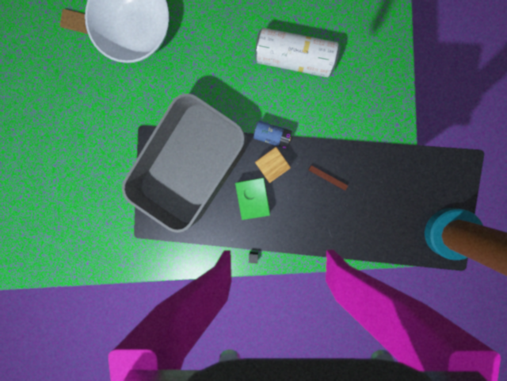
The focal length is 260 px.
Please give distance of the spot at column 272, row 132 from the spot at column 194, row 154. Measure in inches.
6.0

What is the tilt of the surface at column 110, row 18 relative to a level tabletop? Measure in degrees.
40

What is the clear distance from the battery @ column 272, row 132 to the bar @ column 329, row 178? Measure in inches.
2.2

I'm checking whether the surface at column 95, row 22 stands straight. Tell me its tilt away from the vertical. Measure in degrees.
30

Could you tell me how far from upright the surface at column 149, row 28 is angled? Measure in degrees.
90

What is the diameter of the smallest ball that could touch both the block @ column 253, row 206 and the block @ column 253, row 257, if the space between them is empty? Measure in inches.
2.7

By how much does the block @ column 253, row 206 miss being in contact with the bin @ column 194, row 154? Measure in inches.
0.8

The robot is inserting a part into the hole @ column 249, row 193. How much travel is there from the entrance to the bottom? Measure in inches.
0.2

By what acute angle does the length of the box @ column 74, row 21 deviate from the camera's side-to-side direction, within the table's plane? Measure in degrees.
15

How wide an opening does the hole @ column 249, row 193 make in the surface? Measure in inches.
0.9

